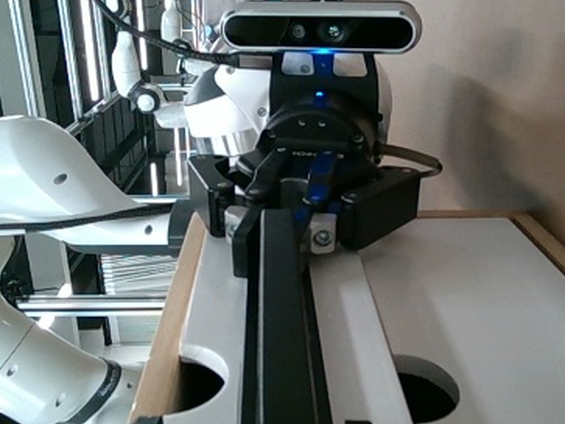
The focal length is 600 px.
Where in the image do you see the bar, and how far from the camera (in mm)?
(279,370), 164 mm

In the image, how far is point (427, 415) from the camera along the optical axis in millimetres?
216

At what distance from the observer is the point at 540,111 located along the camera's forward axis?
350 millimetres

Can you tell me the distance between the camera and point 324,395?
0.19 meters

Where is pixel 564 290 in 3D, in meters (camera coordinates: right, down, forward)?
(0.130, 0.036, 0.274)

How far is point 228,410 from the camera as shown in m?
0.19

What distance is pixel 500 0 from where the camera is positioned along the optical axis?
408mm

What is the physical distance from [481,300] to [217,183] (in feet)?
0.46

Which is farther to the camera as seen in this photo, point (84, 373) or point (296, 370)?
point (84, 373)

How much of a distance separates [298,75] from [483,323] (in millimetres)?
174

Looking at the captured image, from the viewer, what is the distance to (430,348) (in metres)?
0.23

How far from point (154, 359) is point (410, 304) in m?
0.11

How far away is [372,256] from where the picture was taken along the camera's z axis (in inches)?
12.37

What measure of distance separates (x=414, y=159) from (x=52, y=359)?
0.50 m

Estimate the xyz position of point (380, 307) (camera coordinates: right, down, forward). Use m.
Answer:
(0.044, 0.043, 0.265)

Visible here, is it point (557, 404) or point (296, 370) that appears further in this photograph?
point (557, 404)

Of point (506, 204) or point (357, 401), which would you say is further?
point (506, 204)

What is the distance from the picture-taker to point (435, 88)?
1.881ft
